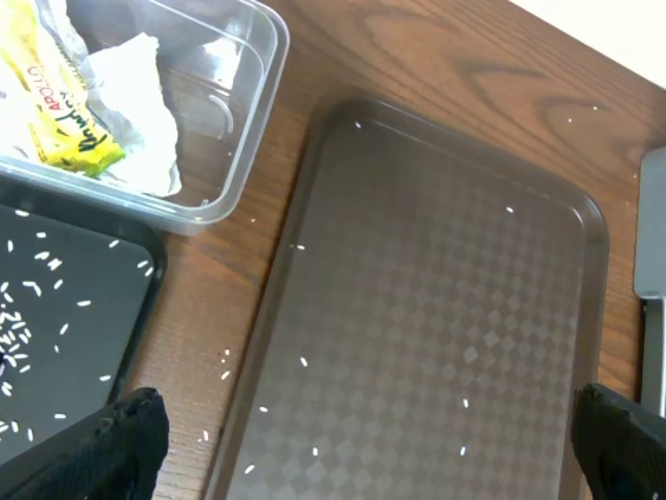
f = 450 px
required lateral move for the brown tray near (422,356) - Right
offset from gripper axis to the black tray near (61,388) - Left 181 mm; down 119 mm
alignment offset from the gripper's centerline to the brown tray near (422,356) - Right 45 mm; down 158 mm
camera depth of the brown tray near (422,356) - 354 mm
